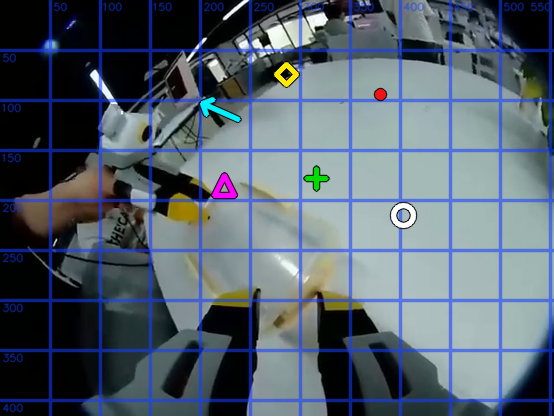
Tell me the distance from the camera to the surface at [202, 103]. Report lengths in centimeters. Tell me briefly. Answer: The camera is separated from the surface at [202, 103] by 57.5cm.
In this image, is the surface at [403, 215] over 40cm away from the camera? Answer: No.
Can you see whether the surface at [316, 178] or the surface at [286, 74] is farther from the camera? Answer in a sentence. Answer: Comparing the surface at [316, 178] with the surface at [286, 74], the object at greater depth is the surface at [286, 74].
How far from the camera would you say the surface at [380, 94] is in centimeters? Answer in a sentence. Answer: Relative to the camera, the surface at [380, 94] sits at a depth of 35.6cm.
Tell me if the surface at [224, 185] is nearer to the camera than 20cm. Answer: No.
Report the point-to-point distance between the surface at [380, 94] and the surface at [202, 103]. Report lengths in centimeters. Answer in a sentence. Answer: In the real scene, the surface at [380, 94] and the surface at [202, 103] are separated by 61.5cm, point to point.
